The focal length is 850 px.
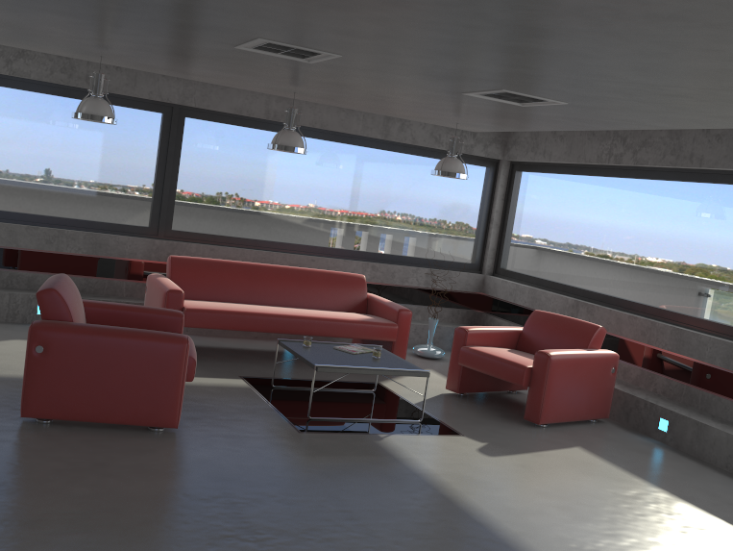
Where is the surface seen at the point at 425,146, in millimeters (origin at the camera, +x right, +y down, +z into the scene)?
(722, -1588, 10545)

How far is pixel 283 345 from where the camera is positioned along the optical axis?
7.29 m

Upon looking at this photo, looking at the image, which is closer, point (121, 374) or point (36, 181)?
point (121, 374)

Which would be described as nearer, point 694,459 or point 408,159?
point 694,459

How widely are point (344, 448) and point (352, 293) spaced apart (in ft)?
11.7

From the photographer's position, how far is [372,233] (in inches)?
415

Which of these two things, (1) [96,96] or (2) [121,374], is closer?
(2) [121,374]

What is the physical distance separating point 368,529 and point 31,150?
19.9ft

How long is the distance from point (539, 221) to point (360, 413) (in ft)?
14.6

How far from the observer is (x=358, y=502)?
16.4 feet

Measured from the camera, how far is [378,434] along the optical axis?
6505 mm

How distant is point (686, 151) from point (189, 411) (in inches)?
205

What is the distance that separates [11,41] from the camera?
7.18 meters

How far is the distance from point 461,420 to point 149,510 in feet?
11.4

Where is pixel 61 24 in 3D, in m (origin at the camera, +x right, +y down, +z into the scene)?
(-2.10, -1.72, 5.79)

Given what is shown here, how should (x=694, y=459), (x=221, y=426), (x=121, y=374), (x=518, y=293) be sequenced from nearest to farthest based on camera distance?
1. (x=121, y=374)
2. (x=221, y=426)
3. (x=694, y=459)
4. (x=518, y=293)

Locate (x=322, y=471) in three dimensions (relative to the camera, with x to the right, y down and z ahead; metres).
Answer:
(-0.28, 1.26, 5.45)

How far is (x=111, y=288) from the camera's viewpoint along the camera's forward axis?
30.2 feet

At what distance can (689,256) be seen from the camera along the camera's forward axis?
27.1 feet

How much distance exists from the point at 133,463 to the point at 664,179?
5.99 metres

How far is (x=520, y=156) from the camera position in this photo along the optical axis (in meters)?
10.6

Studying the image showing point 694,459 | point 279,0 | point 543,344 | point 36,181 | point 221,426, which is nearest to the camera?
point 279,0

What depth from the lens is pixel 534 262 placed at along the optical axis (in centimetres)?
1049
